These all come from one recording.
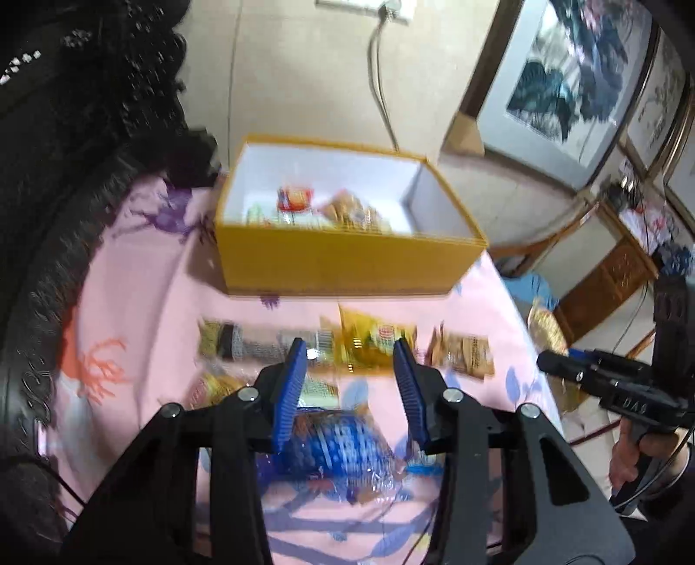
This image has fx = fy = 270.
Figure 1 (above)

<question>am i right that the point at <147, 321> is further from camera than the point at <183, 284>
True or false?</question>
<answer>False.</answer>
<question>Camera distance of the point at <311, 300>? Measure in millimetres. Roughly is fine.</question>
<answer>340</answer>
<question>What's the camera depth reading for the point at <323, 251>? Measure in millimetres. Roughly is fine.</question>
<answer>276</answer>
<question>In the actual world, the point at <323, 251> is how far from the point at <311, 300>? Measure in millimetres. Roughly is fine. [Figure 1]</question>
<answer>88</answer>
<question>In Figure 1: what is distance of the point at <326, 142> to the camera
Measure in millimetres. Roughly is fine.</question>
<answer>397</answer>
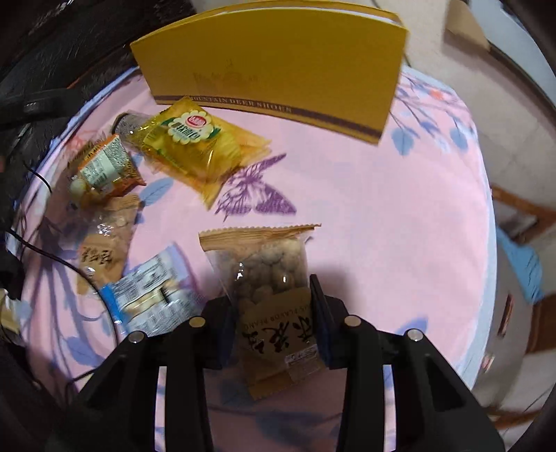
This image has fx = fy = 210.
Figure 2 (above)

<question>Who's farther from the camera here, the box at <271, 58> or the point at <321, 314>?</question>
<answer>box at <271, 58></answer>
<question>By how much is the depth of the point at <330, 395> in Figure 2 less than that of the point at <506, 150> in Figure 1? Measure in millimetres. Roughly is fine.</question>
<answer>433</answer>
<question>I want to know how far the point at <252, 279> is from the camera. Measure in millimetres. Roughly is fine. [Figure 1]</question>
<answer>295</answer>
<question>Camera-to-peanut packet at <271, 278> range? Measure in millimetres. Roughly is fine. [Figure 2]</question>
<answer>103</answer>
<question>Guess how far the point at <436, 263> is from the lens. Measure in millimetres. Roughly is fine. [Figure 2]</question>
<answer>126</answer>
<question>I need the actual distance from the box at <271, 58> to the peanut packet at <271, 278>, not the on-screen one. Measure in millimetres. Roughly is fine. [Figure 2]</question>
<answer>174</answer>
